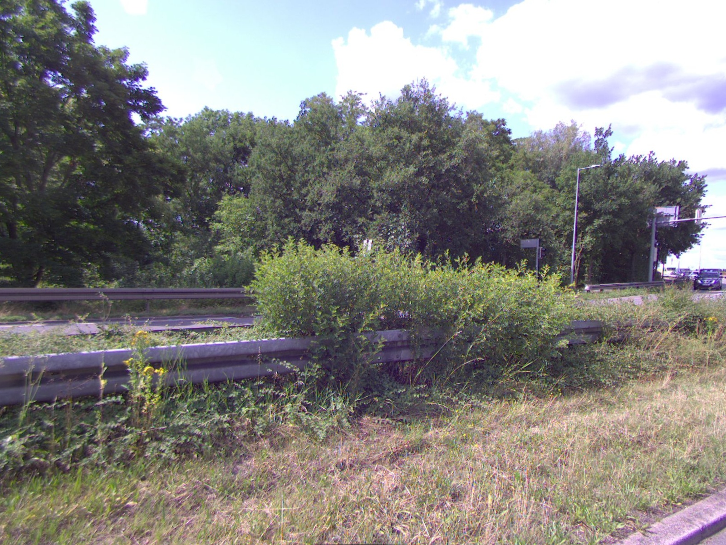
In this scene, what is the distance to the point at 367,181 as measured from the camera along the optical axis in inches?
925

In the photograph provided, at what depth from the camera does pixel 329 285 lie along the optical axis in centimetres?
407

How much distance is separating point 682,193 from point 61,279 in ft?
160

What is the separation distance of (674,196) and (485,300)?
45319 mm

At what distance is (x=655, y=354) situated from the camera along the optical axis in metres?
6.00

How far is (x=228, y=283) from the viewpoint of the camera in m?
16.5

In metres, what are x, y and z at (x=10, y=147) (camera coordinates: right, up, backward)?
(-9.76, 3.31, -12.34)

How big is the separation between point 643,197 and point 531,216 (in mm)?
12486

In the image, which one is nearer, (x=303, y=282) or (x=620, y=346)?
(x=303, y=282)

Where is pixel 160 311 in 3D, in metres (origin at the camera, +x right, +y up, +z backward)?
(-5.89, -1.09, -12.95)

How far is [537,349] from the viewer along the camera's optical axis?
5.05 metres

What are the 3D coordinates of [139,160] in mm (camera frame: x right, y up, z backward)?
(-6944, 3342, -13902)

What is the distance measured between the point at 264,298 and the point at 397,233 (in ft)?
55.9

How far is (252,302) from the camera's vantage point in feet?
12.6

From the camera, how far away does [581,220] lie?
35707mm

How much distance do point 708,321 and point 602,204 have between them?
29.0 metres

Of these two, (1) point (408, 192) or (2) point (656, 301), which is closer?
(2) point (656, 301)

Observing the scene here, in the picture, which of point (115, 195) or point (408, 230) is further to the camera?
point (408, 230)

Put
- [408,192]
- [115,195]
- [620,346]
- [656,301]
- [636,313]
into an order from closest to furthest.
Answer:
1. [620,346]
2. [636,313]
3. [656,301]
4. [115,195]
5. [408,192]

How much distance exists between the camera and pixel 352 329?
12.6 ft

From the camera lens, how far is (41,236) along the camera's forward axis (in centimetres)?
1402

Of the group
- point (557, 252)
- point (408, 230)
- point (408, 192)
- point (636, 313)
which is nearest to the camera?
point (636, 313)

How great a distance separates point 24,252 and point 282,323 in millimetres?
13944
